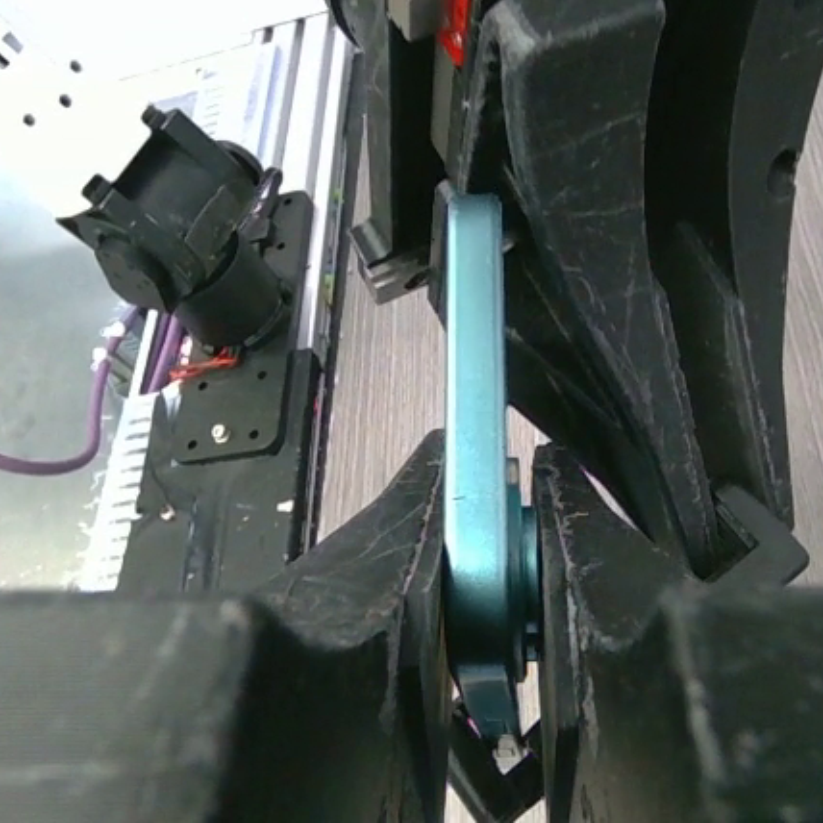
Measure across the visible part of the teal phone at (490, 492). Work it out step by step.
True span ≈ 7.5 cm
Endpoints: (489, 195), (492, 737)
Span in the image = √((492 − 489)² + (737 − 195)²) = 542 px
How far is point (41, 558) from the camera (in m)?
0.480
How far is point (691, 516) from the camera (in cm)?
16.1
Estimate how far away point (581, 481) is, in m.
0.120
